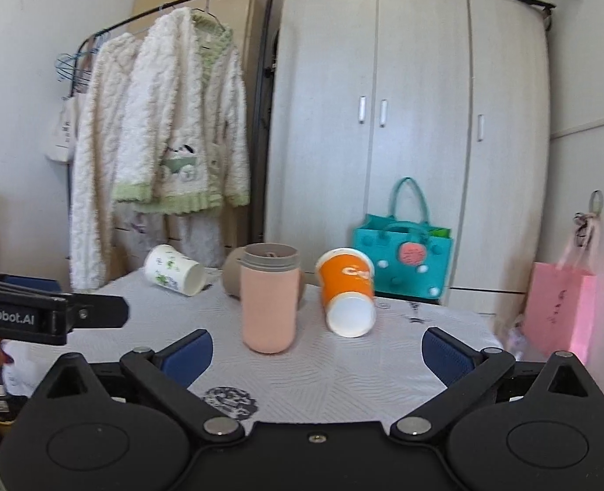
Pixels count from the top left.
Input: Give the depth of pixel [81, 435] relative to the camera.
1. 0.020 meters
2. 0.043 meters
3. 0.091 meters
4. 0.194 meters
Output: 2.
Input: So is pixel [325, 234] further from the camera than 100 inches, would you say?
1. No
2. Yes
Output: 1.
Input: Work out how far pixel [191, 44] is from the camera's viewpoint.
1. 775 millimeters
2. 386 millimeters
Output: 1.
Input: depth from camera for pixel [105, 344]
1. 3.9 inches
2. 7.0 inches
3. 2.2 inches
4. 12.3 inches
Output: 4.
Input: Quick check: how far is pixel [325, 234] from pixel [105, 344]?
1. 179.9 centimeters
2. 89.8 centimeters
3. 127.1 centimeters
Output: 2.
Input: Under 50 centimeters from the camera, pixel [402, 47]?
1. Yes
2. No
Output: 2.
